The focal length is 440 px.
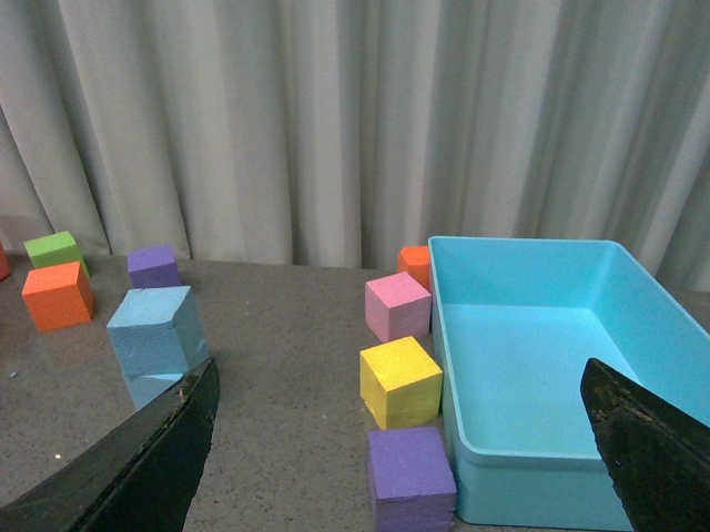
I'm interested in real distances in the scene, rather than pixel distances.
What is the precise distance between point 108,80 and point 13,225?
336 mm

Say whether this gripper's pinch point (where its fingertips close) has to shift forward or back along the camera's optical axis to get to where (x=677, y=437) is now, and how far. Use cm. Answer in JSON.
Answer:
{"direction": "back", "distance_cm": 2.7}

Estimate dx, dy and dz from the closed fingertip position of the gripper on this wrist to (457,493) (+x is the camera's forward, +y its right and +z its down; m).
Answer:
(0.232, 0.069, 0.146)

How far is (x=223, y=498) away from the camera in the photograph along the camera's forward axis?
36.8 cm

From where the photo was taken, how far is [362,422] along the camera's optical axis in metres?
0.435

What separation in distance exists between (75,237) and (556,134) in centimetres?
76.7

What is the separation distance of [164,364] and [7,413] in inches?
7.69

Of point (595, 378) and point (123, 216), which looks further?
point (123, 216)

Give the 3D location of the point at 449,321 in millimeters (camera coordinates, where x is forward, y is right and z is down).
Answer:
(578, 123, 66)

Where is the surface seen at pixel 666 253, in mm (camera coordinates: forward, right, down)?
(678, 481, -28)

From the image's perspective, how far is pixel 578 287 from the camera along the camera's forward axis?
59.2cm

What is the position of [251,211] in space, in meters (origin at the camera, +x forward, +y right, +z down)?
(0.668, -0.158, -0.091)

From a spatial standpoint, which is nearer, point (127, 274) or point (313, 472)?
point (313, 472)

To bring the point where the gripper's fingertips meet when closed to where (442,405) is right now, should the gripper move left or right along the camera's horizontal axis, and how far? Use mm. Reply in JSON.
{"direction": "right", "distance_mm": 77}

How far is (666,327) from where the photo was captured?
1.454ft

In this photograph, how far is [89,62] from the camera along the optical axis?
0.552 m

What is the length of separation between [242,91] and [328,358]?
1.188 feet

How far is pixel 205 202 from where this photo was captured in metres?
0.693

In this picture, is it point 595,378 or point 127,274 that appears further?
point 127,274

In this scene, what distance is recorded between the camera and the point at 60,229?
2.333 ft

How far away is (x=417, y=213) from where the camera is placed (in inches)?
26.44

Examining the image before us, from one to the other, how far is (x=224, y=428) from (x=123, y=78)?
0.458 metres

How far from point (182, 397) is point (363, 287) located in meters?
0.575

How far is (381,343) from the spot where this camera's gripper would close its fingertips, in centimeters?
44.8

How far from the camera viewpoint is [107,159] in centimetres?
62.3

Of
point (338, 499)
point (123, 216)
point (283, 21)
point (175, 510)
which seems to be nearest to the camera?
point (175, 510)

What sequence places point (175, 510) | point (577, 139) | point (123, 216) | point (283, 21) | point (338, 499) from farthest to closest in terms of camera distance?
point (123, 216), point (577, 139), point (283, 21), point (338, 499), point (175, 510)
